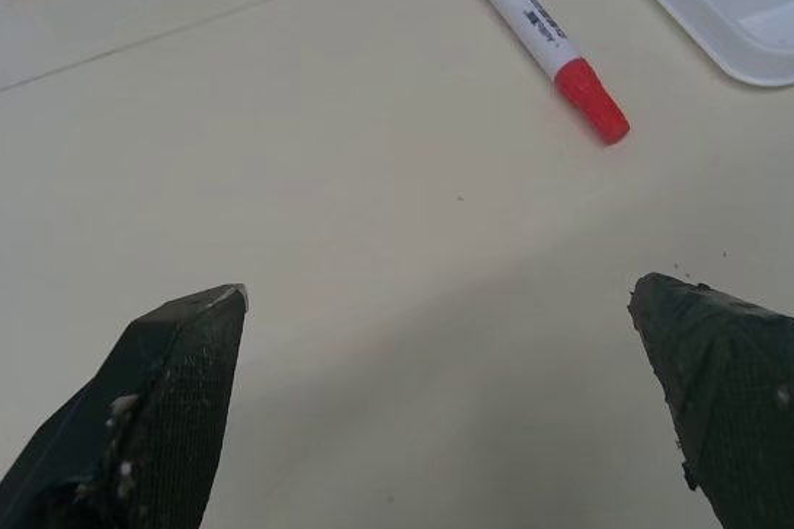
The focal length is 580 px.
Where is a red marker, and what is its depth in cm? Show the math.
Location: (538, 29)
Edges: (521, 42), (551, 18)
Size in pixels = sqrt((551 - 521)^2 + (42 - 18)^2) = 38 px
Actual size ≈ 1.4 cm
Depth = focal length * actual size / size in pixels = 580 * 1.4 / 38 = 21.4 cm
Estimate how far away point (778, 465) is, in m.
0.066
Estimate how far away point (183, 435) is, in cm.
7.2
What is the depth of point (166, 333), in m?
0.074
